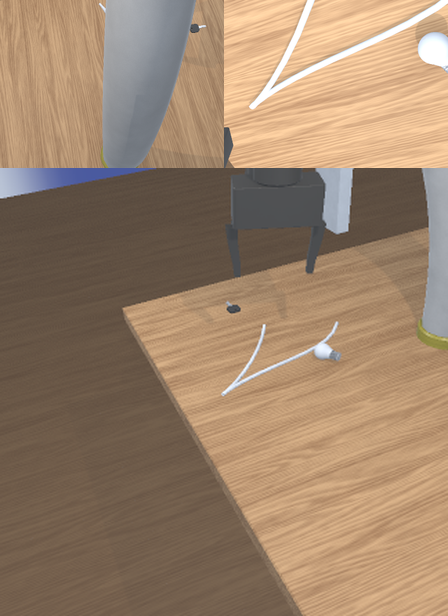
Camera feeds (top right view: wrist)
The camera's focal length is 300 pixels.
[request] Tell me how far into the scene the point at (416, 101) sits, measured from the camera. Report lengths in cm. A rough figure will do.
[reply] Maybe 30 centimeters.
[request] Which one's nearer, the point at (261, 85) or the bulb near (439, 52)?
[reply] Should be the bulb near (439, 52).
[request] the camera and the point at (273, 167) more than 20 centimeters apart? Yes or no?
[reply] Yes
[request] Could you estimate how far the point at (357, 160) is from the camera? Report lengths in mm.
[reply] 350 millimeters.
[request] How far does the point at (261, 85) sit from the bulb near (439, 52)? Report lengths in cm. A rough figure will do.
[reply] Around 17 centimeters.
